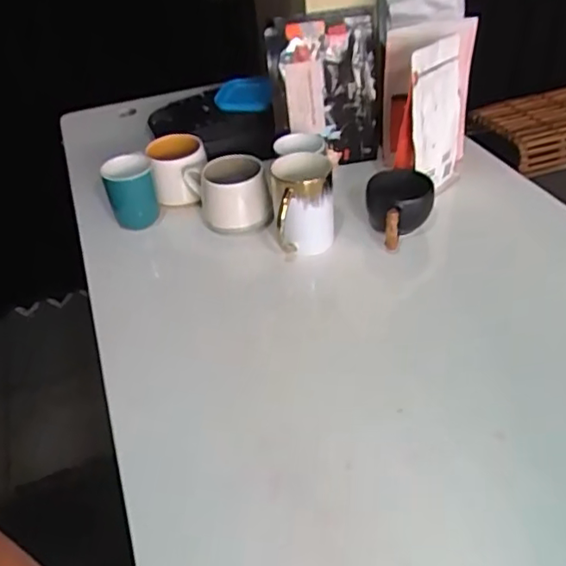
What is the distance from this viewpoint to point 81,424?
1.675 meters

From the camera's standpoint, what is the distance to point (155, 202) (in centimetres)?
79.8

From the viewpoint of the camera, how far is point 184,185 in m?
0.792

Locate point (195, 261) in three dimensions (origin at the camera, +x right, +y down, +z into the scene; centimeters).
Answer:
(-12.9, -3.1, 87.6)

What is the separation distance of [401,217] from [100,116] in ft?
2.086

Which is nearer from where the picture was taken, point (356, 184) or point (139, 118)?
point (356, 184)

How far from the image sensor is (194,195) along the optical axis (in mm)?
798

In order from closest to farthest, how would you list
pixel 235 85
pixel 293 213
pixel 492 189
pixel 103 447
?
1. pixel 293 213
2. pixel 492 189
3. pixel 235 85
4. pixel 103 447

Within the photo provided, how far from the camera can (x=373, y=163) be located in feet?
2.912

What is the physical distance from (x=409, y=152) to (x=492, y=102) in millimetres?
1609

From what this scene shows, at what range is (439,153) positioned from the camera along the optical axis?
0.791 meters

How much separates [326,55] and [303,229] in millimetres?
293

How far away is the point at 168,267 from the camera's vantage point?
92.9 centimetres

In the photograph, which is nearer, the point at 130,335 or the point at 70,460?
the point at 130,335

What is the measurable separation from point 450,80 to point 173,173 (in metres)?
0.373

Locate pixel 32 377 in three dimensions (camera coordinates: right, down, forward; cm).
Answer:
(-75.3, 28.4, 178.9)

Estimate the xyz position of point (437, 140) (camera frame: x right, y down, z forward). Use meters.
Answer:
(0.203, -0.187, 0.781)

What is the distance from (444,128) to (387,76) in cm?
10.2

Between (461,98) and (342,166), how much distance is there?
0.636ft

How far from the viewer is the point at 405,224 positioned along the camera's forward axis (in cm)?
71.3

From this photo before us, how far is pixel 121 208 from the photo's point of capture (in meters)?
0.778

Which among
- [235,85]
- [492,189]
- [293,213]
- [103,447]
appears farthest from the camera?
[103,447]
